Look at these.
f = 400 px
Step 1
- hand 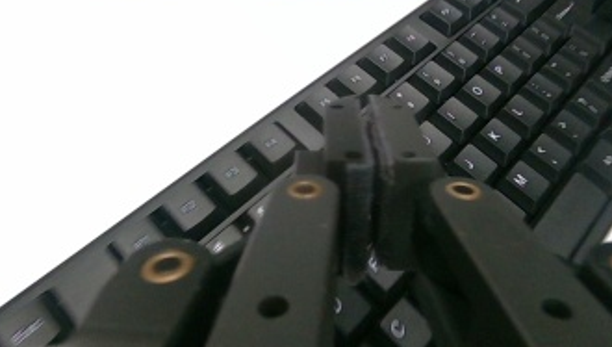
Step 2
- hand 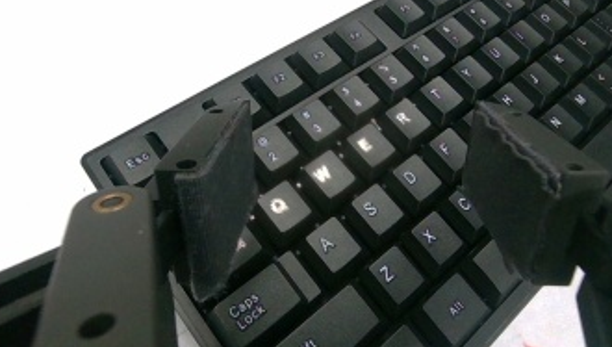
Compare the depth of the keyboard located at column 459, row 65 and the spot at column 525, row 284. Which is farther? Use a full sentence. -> When the keyboard located at column 459, row 65 and the spot at column 525, row 284 are compared by camera distance, the farther is the keyboard located at column 459, row 65.
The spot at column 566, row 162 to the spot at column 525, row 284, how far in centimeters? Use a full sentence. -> The spot at column 525, row 284 lies at a distance from the spot at column 566, row 162 of about 7.3cm.
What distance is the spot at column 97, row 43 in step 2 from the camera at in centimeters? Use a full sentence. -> The spot at column 97, row 43 in step 2 appears at a camera distance of 17.6cm.
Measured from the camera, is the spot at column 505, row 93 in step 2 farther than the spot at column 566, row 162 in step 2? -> yes
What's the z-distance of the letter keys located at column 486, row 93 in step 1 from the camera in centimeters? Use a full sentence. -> The letter keys located at column 486, row 93 in step 1 sits 17.0cm from the camera.
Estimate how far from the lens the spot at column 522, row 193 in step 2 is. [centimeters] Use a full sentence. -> The scene depth at the spot at column 522, row 193 in step 2 is 8.0cm.
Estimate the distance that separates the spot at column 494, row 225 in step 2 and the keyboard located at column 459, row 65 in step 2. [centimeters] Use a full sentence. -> From the spot at column 494, row 225 in step 2 to the keyboard located at column 459, row 65 in step 2 it is 8.8cm.
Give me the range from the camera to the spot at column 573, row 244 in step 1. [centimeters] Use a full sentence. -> Seen from the camera, the spot at column 573, row 244 in step 1 lies at a depth of 14.0cm.
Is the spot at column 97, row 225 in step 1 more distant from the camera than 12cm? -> yes
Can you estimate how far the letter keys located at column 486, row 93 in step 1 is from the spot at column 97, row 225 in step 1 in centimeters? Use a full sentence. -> The vector from the spot at column 97, row 225 in step 1 to the letter keys located at column 486, row 93 in step 1 has a length of 16.8cm.
